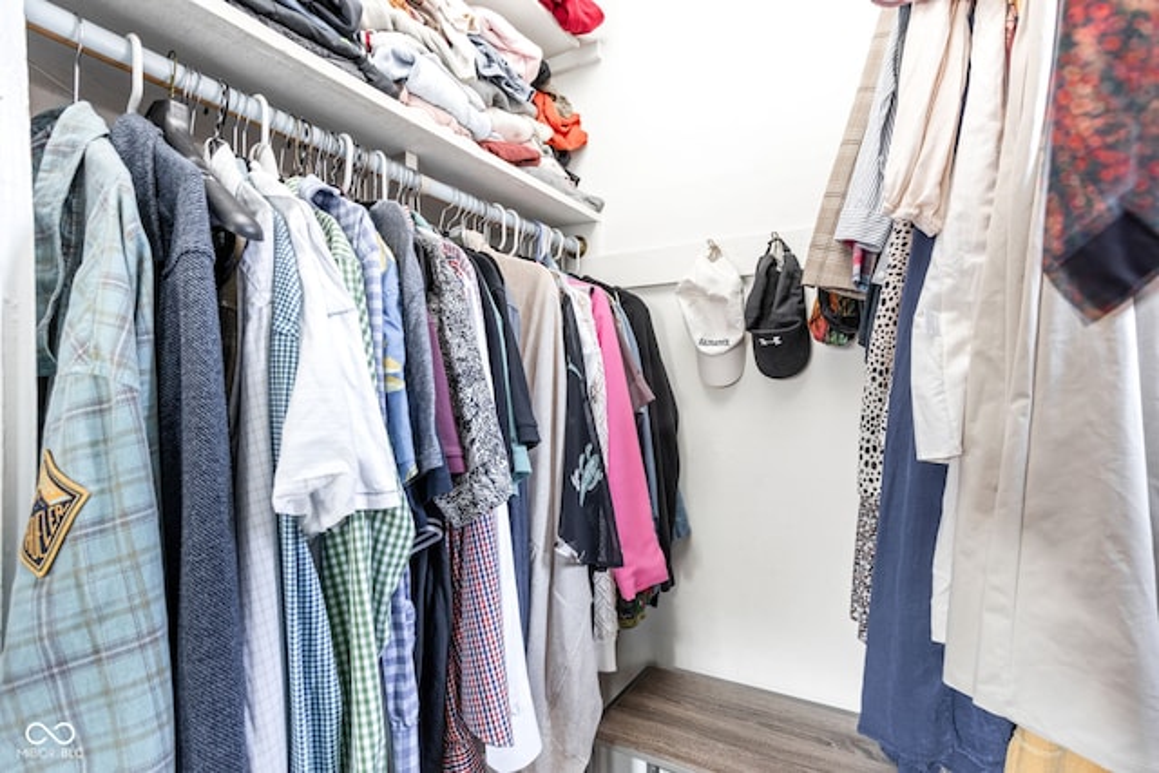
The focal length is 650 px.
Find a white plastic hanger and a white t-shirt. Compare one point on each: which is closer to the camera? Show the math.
White plastic hanger: pixel (134, 73), depth ≈ 94.8 cm
White t-shirt: pixel (328, 391), depth ≈ 85.1 cm
Compare the depths: 85.1 < 94.8
Answer: white t-shirt
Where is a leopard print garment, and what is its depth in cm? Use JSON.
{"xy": [875, 422], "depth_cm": 116.9}
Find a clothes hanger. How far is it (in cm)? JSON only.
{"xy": [187, 147], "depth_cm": 92.5}
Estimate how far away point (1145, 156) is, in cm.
46.0
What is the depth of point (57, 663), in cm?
67.0
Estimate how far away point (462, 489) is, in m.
1.107
